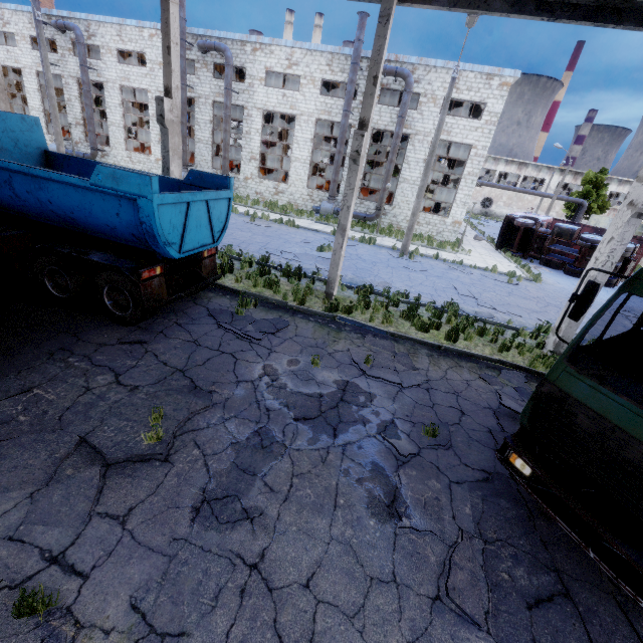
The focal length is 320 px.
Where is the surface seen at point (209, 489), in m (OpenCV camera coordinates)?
(-1.45, 2.18, 4.16)

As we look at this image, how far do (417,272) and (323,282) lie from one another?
5976mm

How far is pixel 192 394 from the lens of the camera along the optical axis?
221 inches

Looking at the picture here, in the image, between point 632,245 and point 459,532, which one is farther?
point 632,245

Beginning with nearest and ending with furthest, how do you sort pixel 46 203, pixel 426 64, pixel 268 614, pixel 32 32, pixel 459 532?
pixel 268 614 → pixel 459 532 → pixel 46 203 → pixel 426 64 → pixel 32 32

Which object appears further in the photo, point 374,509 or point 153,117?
point 153,117

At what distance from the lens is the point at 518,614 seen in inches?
137

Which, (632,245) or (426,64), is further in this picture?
(426,64)

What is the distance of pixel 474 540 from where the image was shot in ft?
13.7

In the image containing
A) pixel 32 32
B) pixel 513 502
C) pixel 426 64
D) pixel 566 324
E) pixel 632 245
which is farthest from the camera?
pixel 32 32

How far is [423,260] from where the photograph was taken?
1831cm

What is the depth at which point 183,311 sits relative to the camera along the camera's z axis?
27.0 ft

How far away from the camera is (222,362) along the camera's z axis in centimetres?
662

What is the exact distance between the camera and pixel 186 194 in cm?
646

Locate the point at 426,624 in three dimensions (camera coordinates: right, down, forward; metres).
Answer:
(1.07, 3.09, 3.28)

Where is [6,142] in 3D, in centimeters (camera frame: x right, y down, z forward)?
(-791, -450, 807)

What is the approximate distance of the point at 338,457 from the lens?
496 cm

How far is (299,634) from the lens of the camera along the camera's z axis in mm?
3047

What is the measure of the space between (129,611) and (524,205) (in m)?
71.4

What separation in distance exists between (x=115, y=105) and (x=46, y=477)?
3596 centimetres

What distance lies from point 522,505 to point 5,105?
18826mm

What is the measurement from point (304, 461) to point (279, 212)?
21.8m

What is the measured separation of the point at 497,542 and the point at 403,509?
4.10 ft
